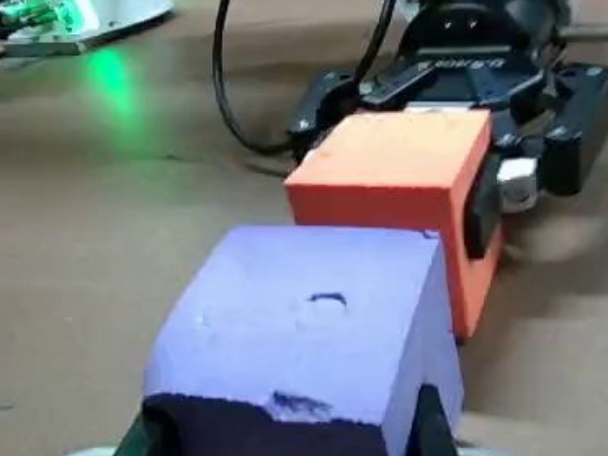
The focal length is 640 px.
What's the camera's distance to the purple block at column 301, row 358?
Roughly 12.8 centimetres
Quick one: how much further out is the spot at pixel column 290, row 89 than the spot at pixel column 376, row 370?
Roughly 36.4 centimetres
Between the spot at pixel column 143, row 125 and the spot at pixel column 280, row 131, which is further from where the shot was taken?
The spot at pixel column 143, row 125
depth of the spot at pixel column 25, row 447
Roughly 22.9 centimetres
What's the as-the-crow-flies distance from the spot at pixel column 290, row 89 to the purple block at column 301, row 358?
Roughly 38.3 centimetres
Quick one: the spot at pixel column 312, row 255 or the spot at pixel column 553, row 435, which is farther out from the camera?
The spot at pixel column 553, row 435
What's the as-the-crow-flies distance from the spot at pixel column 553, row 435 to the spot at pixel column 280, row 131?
Roughly 28.2 centimetres
